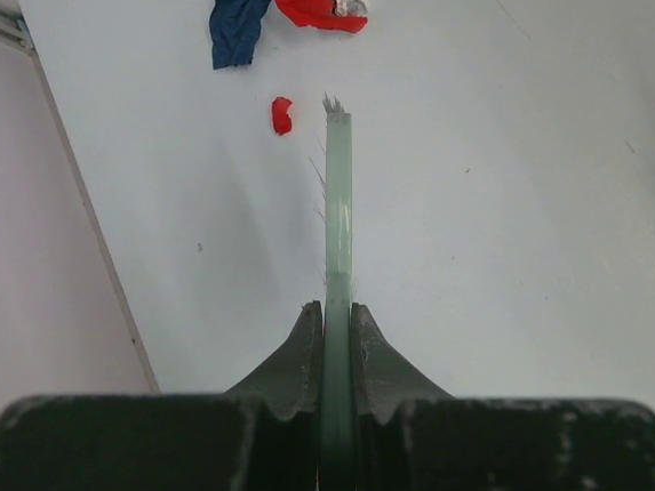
what is the distance from camera to the spot at (x=222, y=227) minus the distance to the spot at (x=508, y=373)
Estimated 3.4 in.
distance camera the spot at (x=130, y=469)
It's roughly 1.3 in from the lens.
Work out how far the spot at (x=212, y=314) is from the camera's viewpoint.
That's 17.3 in.
Give the depth of the spot at (x=24, y=187) relative to the camera.
About 19.1 in from the camera.
What's the z-distance of the spot at (x=476, y=16) from the camera?
14.1 in or so.
What is the distance between the camera and the spot at (x=2, y=104)?
About 19.9 in.
how far the spot at (x=212, y=314) from the spot at (x=222, y=227)
Looks like 3.4 in.
